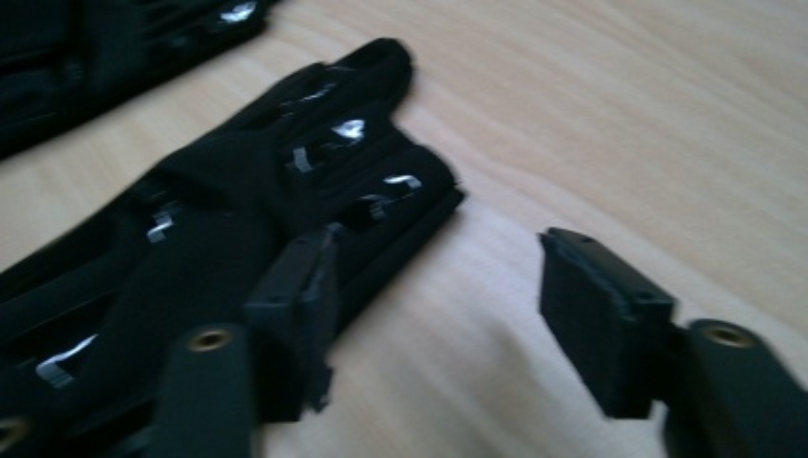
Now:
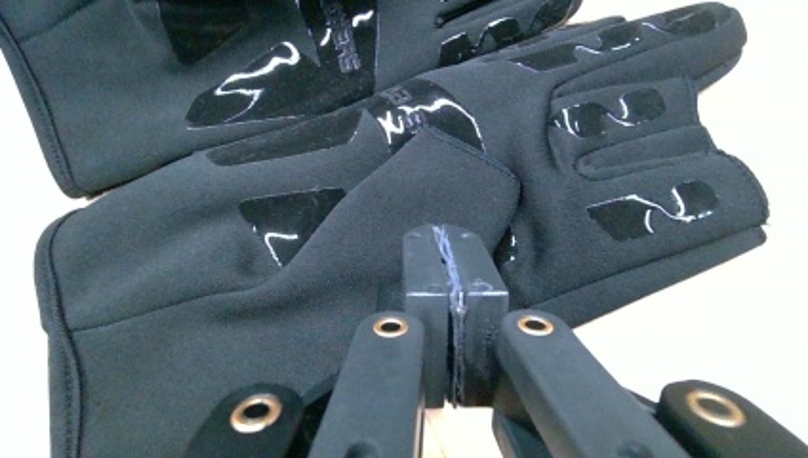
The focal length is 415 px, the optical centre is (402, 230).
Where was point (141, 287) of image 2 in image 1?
out of view
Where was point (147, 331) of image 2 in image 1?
out of view
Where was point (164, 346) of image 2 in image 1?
out of view
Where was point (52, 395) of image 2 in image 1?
out of view
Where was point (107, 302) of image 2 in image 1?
out of view
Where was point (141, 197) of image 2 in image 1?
out of view
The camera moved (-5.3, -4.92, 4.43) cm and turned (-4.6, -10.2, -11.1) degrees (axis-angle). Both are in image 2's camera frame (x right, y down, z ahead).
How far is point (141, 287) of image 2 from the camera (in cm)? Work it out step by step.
Match in image 1: out of view, so can't triangulate
Depth by eye ≈ 11.7 cm
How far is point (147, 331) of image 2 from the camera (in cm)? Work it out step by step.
Match in image 1: out of view, so can't triangulate
Depth by eye ≈ 11.1 cm
